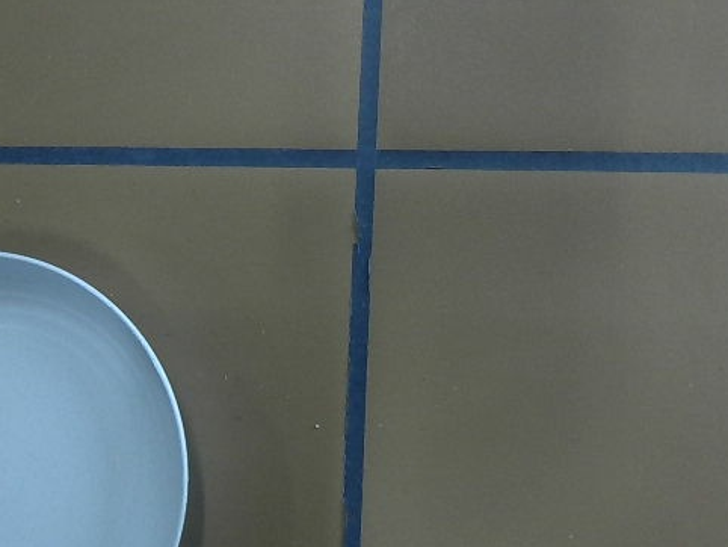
**I need the actual distance from the spot at 29,479 to the spot at 307,174, not the on-screen one.**
Roughly 0.223 m.

**How far does the camera sit from the spot at 29,479?**
Roughly 0.370 m.

**So how far is the spot at 272,464 from the spot at 722,541?**
Roughly 0.229 m.

**Please tell me the depth of the spot at 307,174 as seen from the camera.**
Roughly 0.375 m.

**How far is it from the spot at 233,169 over to the spot at 443,147?**
Roughly 0.113 m.

